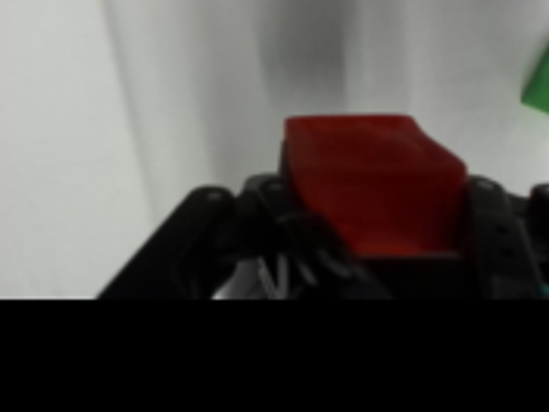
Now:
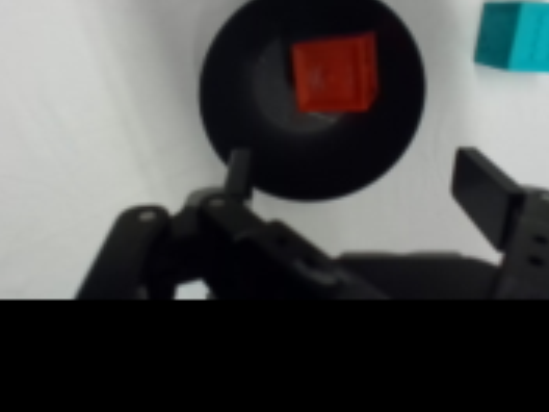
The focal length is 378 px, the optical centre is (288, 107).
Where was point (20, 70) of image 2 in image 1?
[32, 261]
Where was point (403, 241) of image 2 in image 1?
out of view
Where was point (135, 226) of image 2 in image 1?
on the gripper
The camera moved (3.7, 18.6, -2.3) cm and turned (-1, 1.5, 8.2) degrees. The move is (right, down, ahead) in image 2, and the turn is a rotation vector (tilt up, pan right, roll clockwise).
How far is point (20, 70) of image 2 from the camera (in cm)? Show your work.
Match in image 1: (32, 261)
Lens distortion: small
With the camera's turn undone = (32, 261) rotated by (1, -1.5, -8.2) degrees = (44, 292)
Parallax in y = 292 - 70 = 222 px
Pixels from centre = 292 - 107 = 185 px
Depth = (focal length × move down - pixels from centre × move ahead) / parallax = (378 × 18.6 - 185 × (-2.3)) / 222 = (7030.8 - (-425.5)) / 222 = 7456.3 / 222 = 33.6 cm
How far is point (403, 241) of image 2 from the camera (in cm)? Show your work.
Match in image 1: out of view, so can't triangulate
Depth ≈ 38.7 cm
